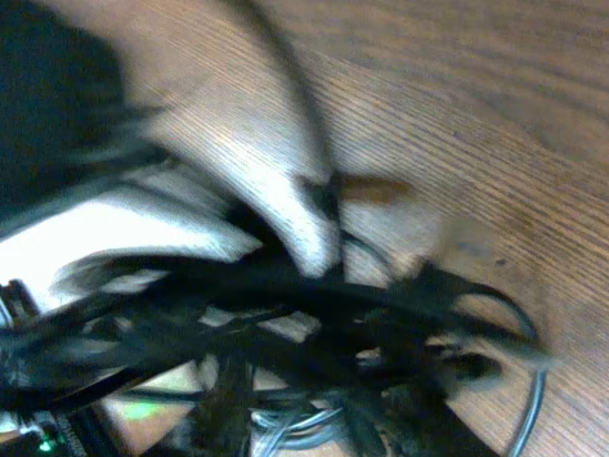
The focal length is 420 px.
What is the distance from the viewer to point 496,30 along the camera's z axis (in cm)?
12.9

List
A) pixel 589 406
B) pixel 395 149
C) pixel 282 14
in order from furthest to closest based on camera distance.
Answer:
pixel 282 14 > pixel 395 149 > pixel 589 406

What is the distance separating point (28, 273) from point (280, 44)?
0.37m

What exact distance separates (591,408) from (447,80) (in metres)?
0.11

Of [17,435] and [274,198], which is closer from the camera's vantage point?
[274,198]

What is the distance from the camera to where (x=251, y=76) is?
201 millimetres

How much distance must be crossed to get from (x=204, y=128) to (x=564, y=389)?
7.79 inches

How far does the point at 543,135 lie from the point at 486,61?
0.03m

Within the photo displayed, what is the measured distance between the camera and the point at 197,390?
0.813 ft

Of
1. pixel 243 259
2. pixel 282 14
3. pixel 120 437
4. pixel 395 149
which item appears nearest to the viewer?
pixel 395 149

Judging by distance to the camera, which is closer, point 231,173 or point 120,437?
point 231,173

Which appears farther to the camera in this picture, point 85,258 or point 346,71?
point 85,258

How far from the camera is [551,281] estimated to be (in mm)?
124

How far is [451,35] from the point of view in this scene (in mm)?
138

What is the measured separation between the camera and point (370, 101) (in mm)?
160

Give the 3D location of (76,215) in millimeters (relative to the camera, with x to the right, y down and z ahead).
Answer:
(-179, -10, 337)

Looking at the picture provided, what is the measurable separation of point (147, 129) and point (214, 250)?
93 millimetres

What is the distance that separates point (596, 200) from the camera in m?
0.11

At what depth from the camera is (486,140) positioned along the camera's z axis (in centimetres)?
13.3

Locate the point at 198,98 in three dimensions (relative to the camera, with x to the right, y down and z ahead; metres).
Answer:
(-0.057, -0.070, 0.228)

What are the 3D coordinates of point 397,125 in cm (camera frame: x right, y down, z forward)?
(3.5, -3.8, 15.3)

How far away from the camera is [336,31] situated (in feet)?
0.55

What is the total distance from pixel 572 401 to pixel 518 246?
0.161 feet
